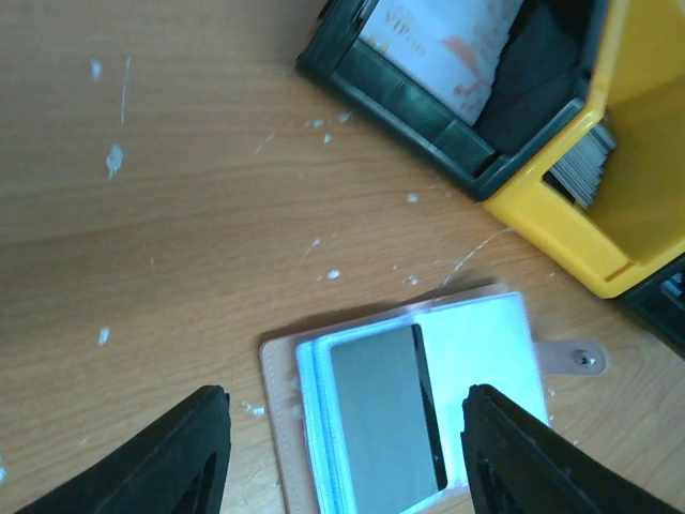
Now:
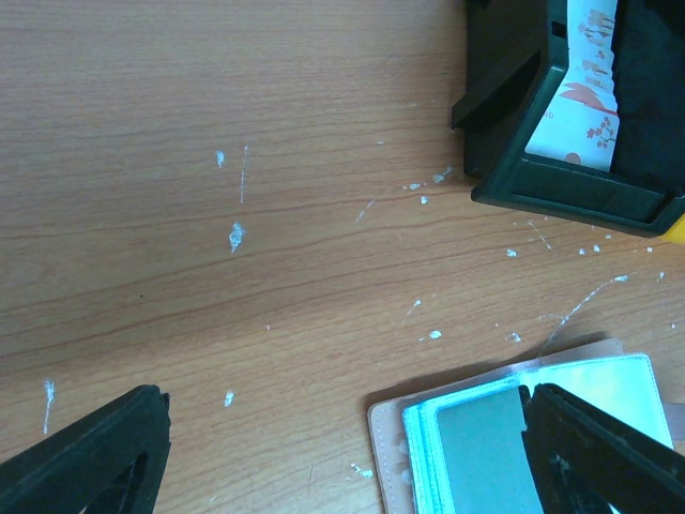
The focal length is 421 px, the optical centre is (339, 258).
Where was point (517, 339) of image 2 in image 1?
[414, 282]
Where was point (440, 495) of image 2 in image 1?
[330, 428]
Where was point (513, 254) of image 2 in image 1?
[413, 200]
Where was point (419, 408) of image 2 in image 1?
[312, 344]
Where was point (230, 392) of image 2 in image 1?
[106, 329]
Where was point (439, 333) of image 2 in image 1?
[337, 273]
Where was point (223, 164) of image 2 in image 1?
[99, 76]
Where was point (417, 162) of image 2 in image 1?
[322, 98]
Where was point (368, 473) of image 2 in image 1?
[260, 411]
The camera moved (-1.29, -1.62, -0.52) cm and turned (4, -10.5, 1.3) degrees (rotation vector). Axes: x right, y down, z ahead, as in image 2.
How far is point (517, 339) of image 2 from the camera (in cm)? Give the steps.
In image 1: (414, 282)
Lens distortion: small
Without the rotation = (414, 282) rotated by (-4, 10.5, -1.3) degrees = (499, 311)
Parallax in y = 311 - 339 = -28 px
Pixels from centre = 311 - 258 = 53 px
Depth = (focal length · move down - pixels from centre · move ahead) / parallax = (421 · (-1.62) - 53 · (-0.52)) / (-28) = (-682.02 - (-27.56)) / (-28) = -654.46 / (-28) = 23.4 cm
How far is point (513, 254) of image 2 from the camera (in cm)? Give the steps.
In image 1: (413, 200)
Lens distortion: small
Without the rotation = (413, 200) rotated by (-4, 10.5, -1.3) degrees = (494, 225)
Parallax in y = 225 - 254 = -29 px
Pixels from centre = 225 - 258 = -33 px
Depth = (focal length · move down - pixels from centre · move ahead) / parallax = (421 · (-1.62) - (-33) · (-0.52)) / (-29) = (-682.02 - 17.16) / (-29) = -699.18 / (-29) = 24.1 cm
